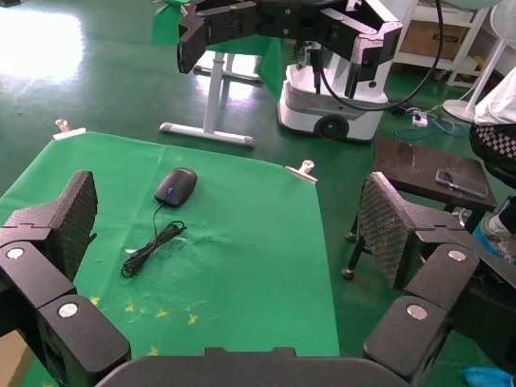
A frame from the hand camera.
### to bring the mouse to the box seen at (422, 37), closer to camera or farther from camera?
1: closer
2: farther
2

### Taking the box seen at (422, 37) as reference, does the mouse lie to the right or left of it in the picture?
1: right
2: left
2

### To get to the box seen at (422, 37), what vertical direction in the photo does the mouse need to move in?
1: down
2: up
2

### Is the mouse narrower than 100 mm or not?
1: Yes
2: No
1

